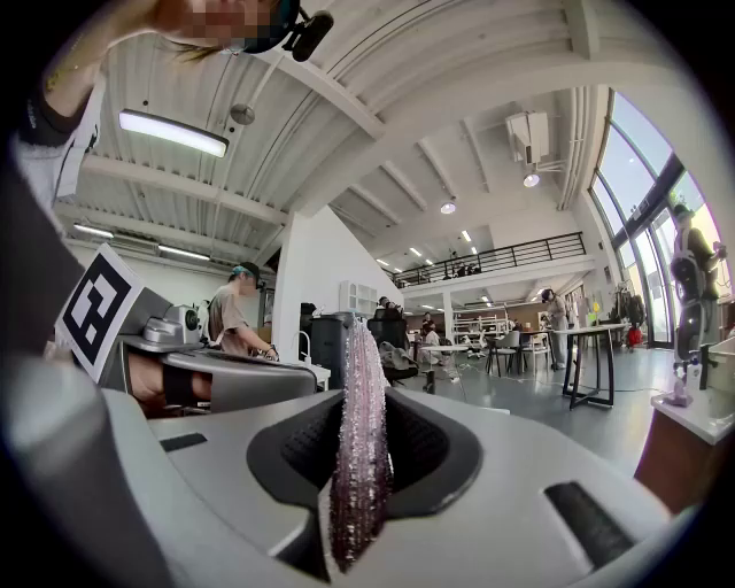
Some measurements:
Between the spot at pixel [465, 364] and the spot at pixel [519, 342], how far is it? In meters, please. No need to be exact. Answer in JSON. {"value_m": 1.4}
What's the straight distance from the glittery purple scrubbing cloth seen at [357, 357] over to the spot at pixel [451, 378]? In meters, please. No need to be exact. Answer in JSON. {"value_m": 3.1}
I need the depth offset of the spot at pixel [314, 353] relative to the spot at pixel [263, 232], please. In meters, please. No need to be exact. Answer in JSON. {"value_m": -0.9}
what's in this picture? A fisheye view from a gripper holding a sparkly purplish strip of material in its dark jaws, inside a bright, open workspace with people and tables in the background.
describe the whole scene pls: In the foreground, a grey gripper with black jaw pads has a glittery pinkish-purple piece of material between them, with a black-and-white square marker off to the left. Behind it is a large white room with a beamed ceiling, a railed upper level, tables, chairs and tall windows on the right. A few people are around, including one in a cap working on the left and one partly visible at the top left wearing head-mounted gear.
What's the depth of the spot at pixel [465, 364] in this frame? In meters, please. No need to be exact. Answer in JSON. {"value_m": 3.5}
